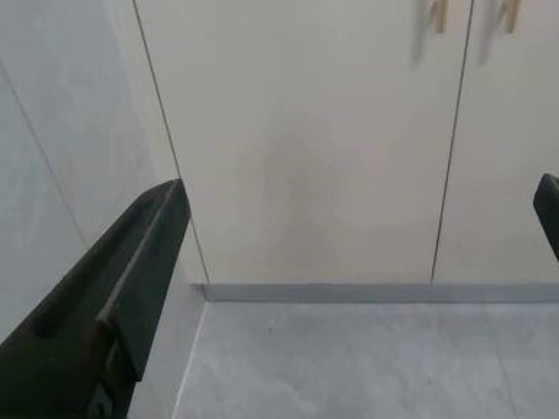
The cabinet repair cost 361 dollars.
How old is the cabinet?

I can't tell the cabinet's age from the photo.

Estimate how far from the lens the spot at [271, 278] is. In cm, please.

approx. 80.4 cm

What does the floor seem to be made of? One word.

Tile

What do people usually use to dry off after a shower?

A towel

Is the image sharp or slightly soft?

Slightly soft

Tell me whether the cabinet doors located at [477, 107] is closer to the camera than the spot at [284, 308]. (yes/no)

yes

Please determine how far apart the spot at [284, 308] and the cabinet doors located at [477, 107] are. In cm, please.

approx. 50.9 cm

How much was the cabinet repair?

The cabinet repair cost 361 dollars.

